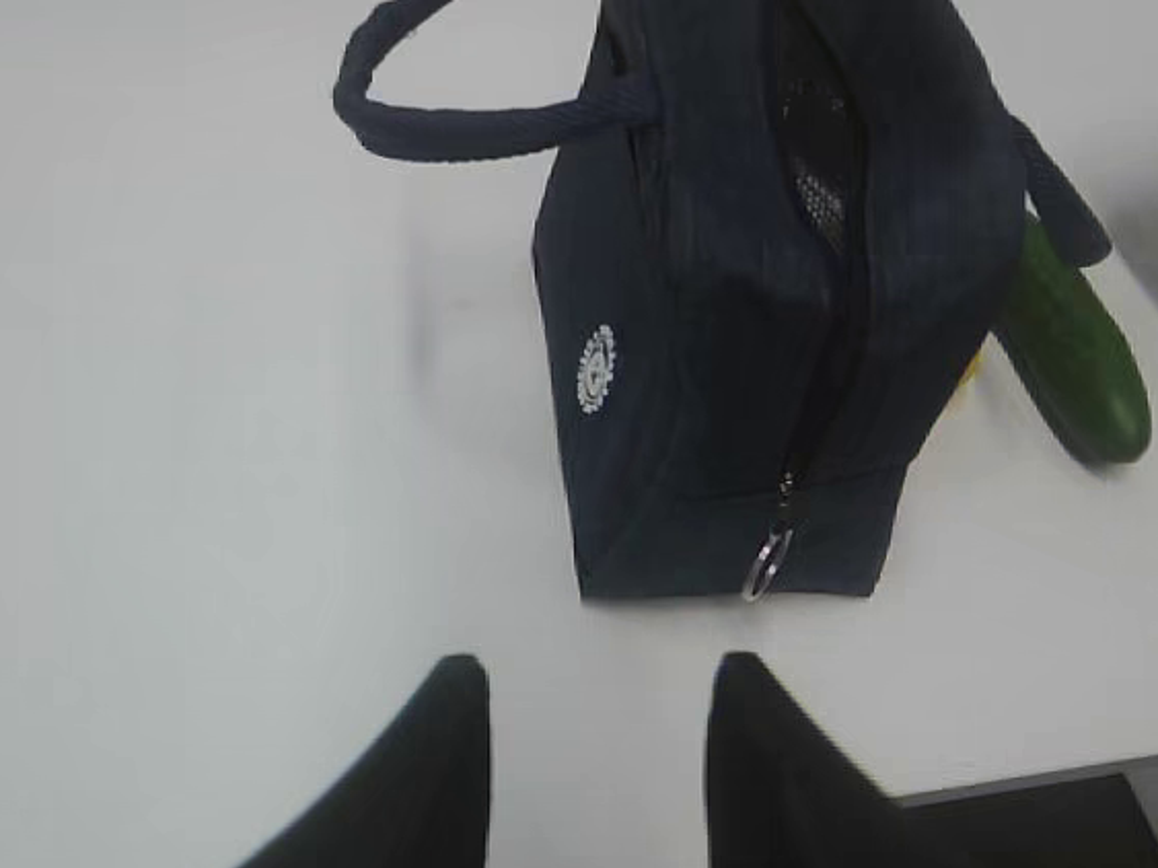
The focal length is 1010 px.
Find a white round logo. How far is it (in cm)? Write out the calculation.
Position in the image: (595, 371)
Edge pixels: (597, 330), (597, 410)
Apparent size = 410 - 330 = 80 px
Actual size ≈ 3.2 cm
Depth = focal length * actual size / apparent size = 1010 * 3.2 / 80 = 40.4 cm
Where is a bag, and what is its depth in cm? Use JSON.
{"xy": [778, 235], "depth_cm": 29.2}
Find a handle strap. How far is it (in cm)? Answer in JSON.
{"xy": [395, 132], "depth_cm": 32.6}
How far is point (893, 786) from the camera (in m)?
0.371
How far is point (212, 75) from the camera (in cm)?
60.6
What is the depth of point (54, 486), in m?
0.426
